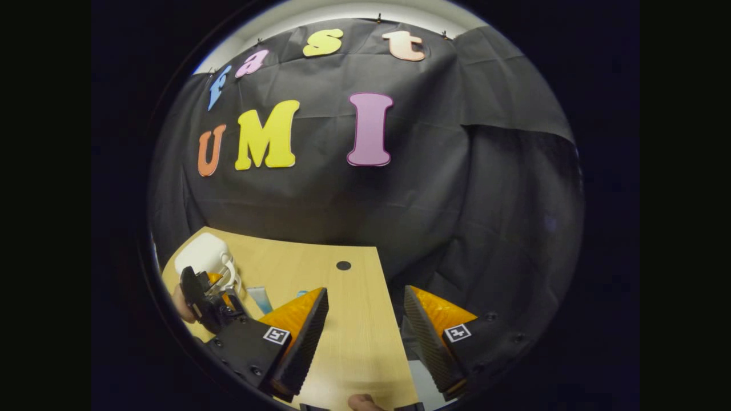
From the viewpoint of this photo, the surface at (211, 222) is 78.3 cm away.
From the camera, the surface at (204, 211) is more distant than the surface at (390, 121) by 14.6 cm.
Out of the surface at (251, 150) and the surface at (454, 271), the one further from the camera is the surface at (454, 271).
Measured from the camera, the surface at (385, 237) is 82.9 cm away.
